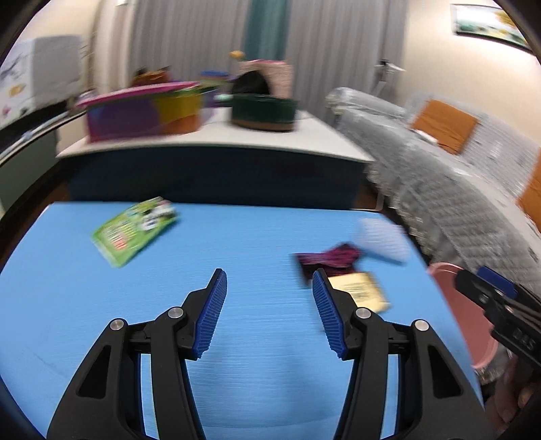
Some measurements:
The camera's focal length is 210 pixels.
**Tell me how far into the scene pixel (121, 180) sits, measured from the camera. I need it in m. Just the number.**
0.284

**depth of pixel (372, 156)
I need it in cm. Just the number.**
107.8

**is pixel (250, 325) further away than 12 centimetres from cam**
yes

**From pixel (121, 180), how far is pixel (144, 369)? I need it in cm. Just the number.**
29.4

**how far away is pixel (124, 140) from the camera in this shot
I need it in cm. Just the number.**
26.5

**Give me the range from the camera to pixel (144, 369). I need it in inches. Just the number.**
4.8

